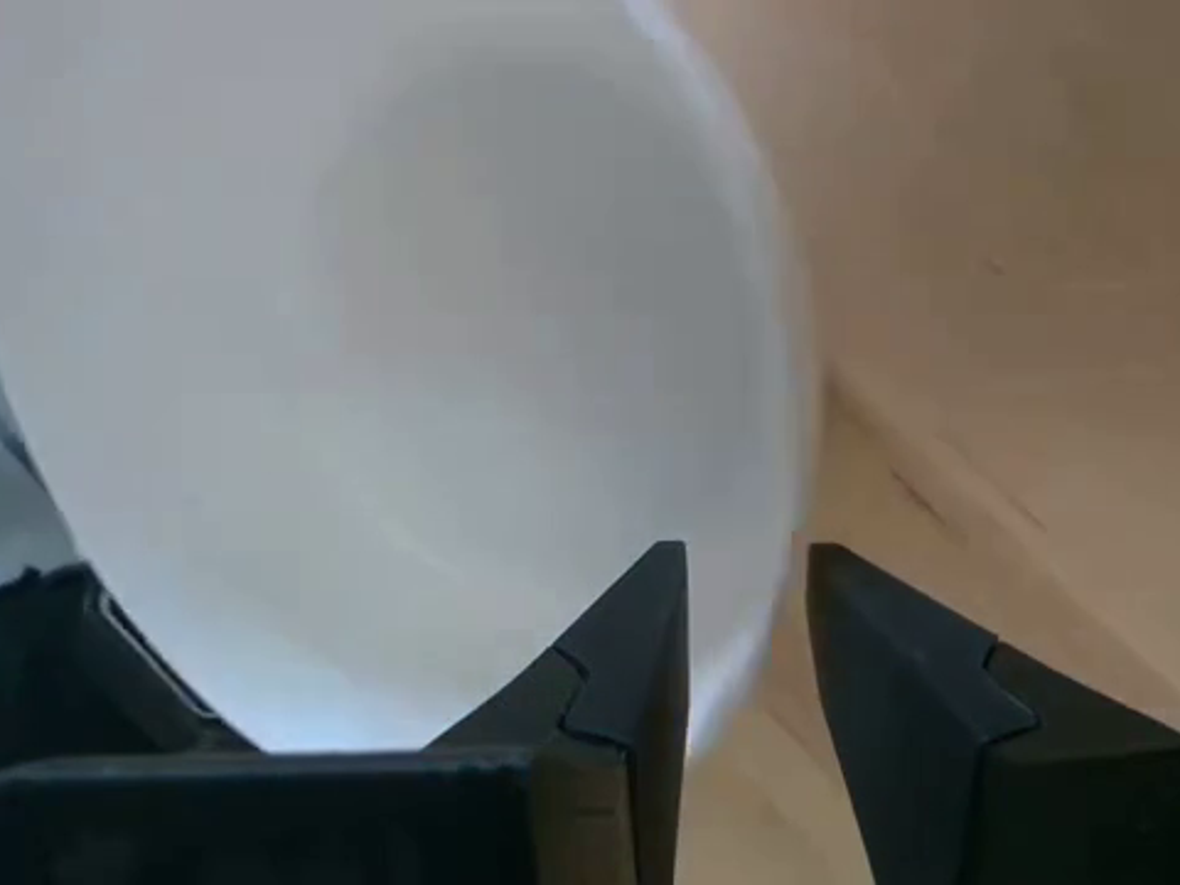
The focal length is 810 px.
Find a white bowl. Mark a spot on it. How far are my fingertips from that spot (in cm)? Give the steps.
Where the fingertips would meet: pixel (768, 579), depth ≈ 10.9 cm
White bowl: pixel (384, 269), depth ≈ 17.7 cm
Forward = object depth − fingertip depth = 17.7 − 10.9 = 6.8 cm
Right of the fingertips ≈ -7.8 cm
Down from the fingertips ≈ -5.7 cm
Total distance = √(forward² + right² + down²) = √(6.8² + (-7.8)² + (-5.7)²) = 11.8 cm
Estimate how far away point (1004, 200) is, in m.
0.128
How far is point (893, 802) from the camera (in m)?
0.079
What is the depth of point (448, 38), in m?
0.154
